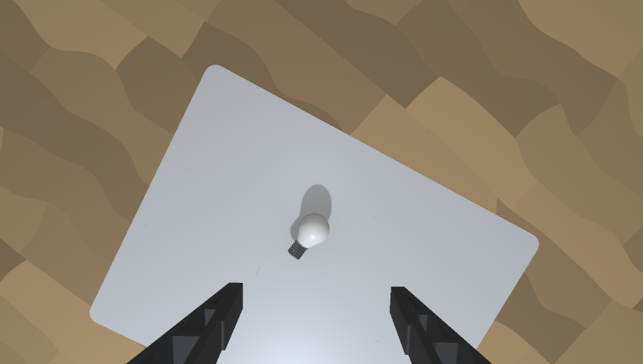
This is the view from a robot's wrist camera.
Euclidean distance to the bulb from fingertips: 17.3cm
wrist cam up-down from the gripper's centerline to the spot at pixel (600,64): 12.1cm up
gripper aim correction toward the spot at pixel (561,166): 22.7cm right, 2.8cm up
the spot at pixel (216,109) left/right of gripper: left
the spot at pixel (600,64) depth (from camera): 32.7cm
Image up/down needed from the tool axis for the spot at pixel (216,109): up
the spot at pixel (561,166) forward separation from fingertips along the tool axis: 20.3cm
